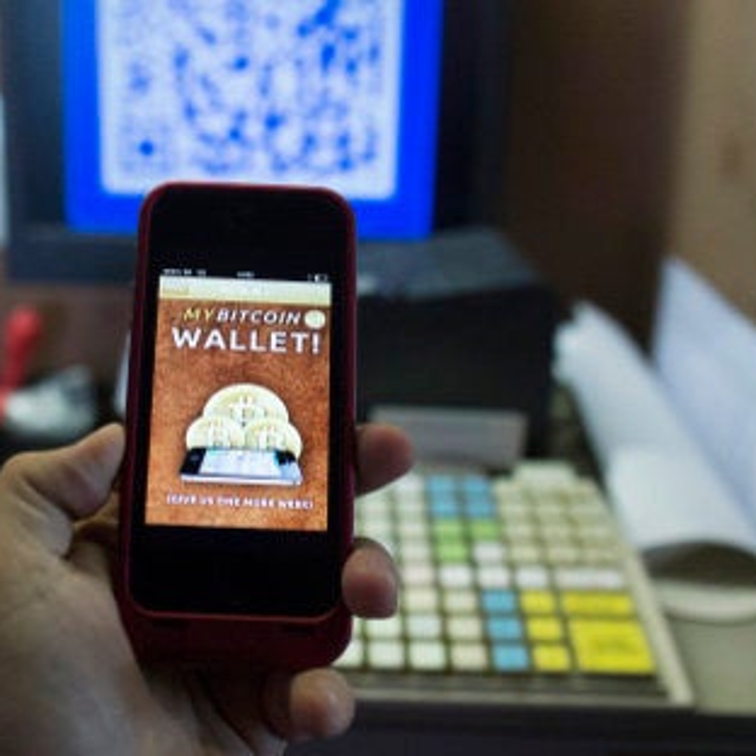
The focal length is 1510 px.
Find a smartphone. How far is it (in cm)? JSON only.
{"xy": [238, 425], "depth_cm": 44.6}
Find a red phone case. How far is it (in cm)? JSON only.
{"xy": [231, 628], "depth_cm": 43.4}
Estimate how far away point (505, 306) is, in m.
0.60
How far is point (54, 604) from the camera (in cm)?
43.5
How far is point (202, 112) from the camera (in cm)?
61.6
